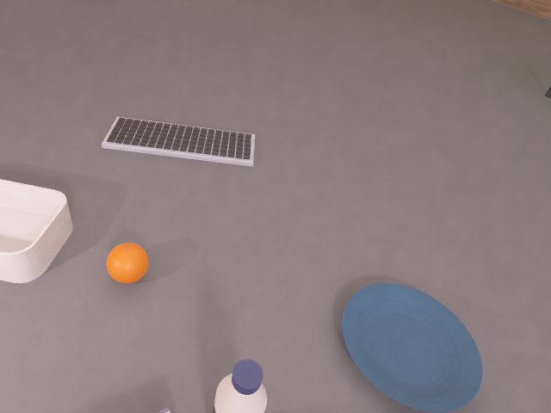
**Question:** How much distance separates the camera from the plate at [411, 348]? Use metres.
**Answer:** It's roughly 0.649 m from the lens.

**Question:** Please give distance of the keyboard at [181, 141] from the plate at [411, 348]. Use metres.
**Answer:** Best guess: 0.664 m.

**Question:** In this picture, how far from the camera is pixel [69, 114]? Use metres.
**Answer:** 0.986 m, roughly.

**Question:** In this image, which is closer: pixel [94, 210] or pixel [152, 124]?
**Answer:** Pixel [94, 210], I think.

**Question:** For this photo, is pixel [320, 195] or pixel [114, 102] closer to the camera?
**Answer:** It looks like pixel [320, 195] is nearer.

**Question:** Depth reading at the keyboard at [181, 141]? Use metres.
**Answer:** Roughly 0.953 m from the viewpoint.

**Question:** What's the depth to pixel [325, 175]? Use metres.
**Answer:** That's 0.972 m.

